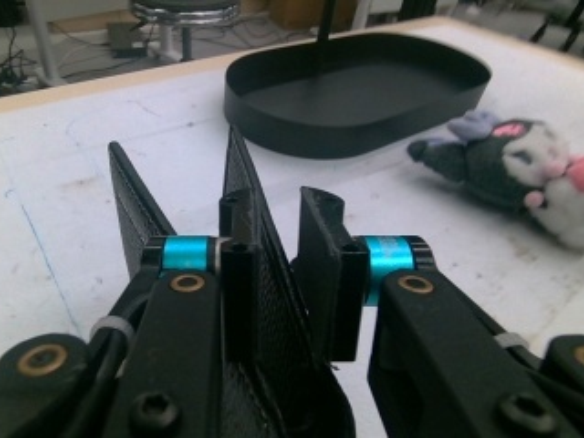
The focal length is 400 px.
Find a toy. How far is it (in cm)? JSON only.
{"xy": [510, 159], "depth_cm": 25.3}
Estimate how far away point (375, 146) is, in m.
0.327
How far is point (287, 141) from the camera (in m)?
0.308
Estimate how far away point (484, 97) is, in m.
0.429
